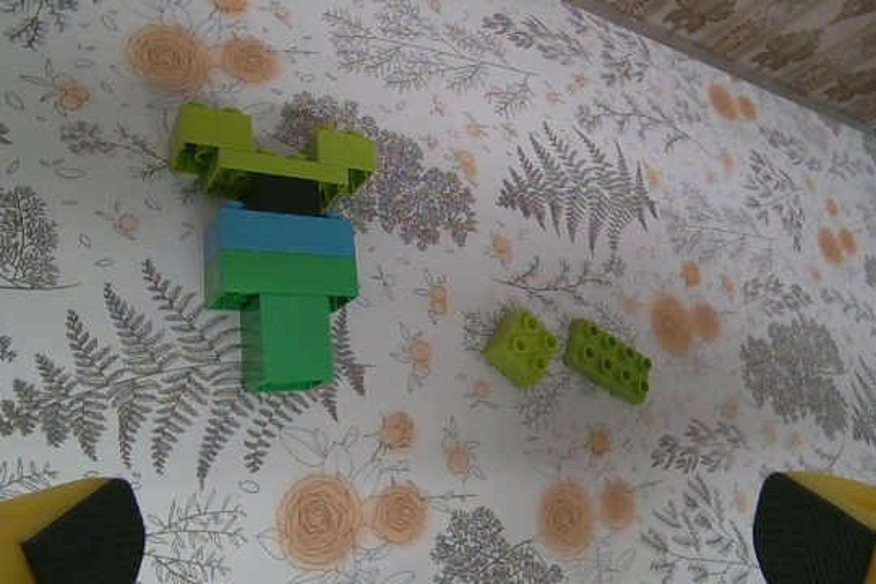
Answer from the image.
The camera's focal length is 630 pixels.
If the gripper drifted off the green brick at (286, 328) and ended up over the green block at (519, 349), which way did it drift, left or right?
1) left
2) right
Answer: 2
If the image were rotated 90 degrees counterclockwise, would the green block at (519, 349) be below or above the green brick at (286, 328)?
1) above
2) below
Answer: 1
